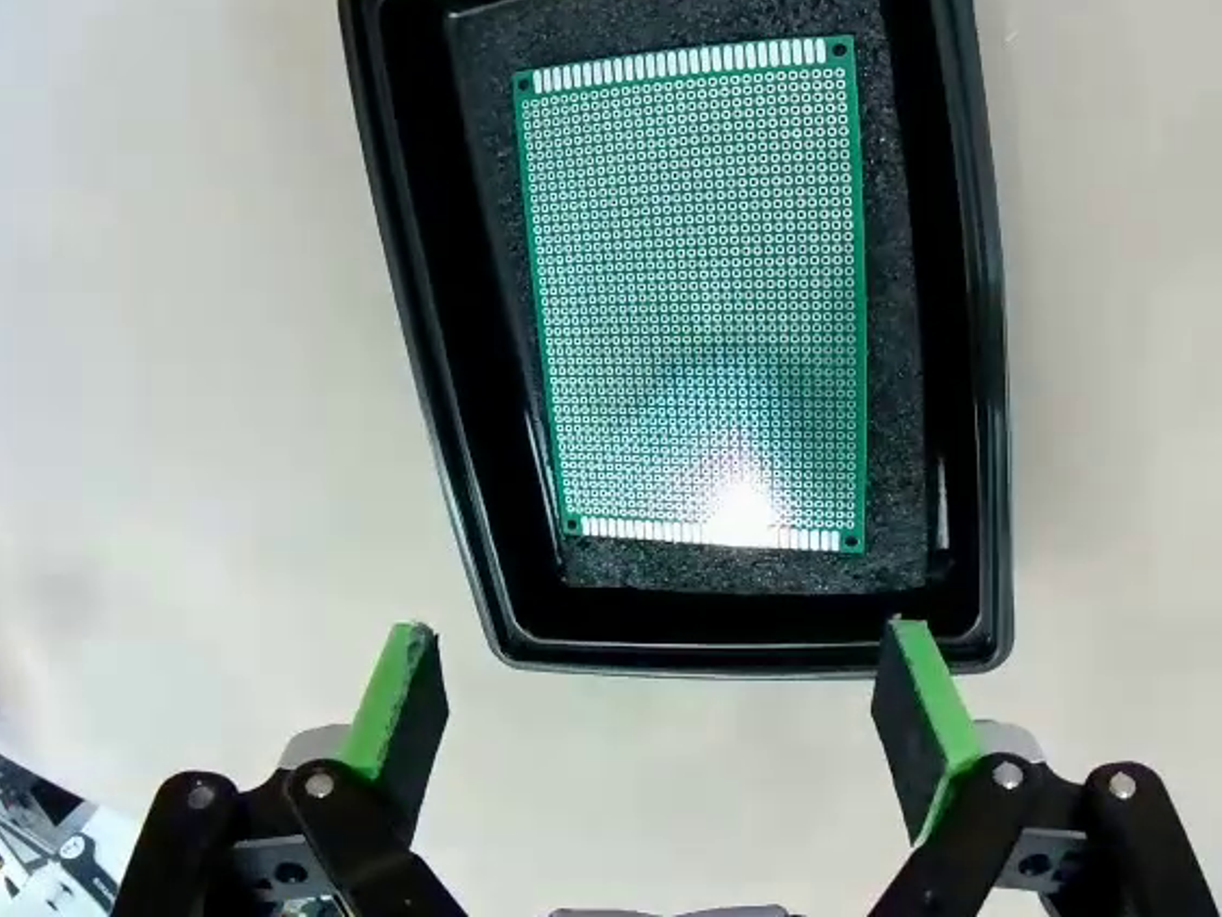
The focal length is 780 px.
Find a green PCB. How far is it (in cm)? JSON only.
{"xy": [692, 178], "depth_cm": 17.0}
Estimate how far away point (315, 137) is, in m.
0.205
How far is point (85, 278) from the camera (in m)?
0.255
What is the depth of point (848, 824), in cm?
23.5
